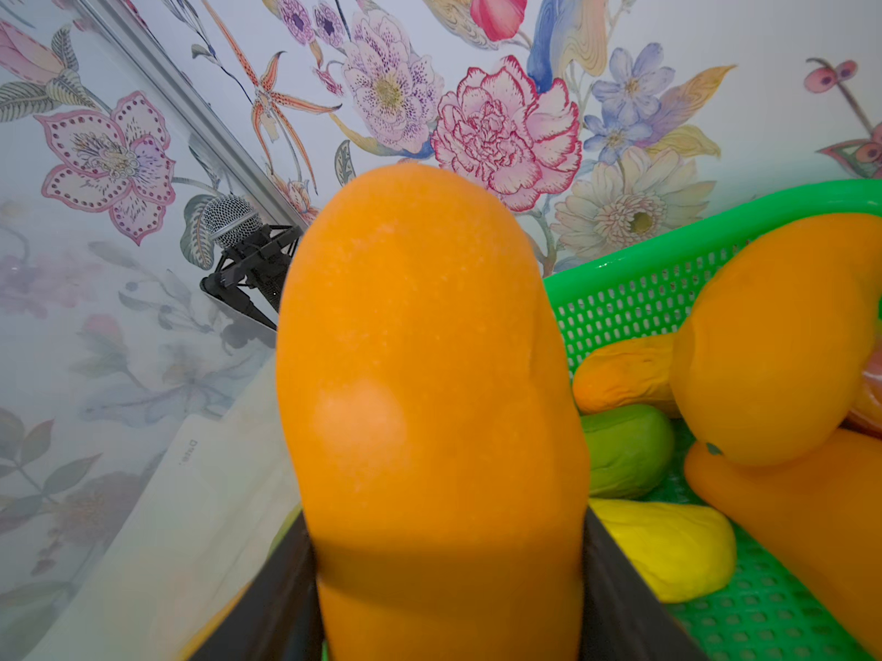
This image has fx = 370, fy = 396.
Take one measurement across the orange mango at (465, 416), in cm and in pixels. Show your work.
Real size ≈ 5.7 cm
Edge pixels: (290, 452), (571, 395)
Size in the image = √((571 − 290)² + (452 − 395)²) = 287 px
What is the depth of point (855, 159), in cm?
22.5
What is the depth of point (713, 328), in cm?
18.8
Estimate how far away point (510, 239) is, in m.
0.08
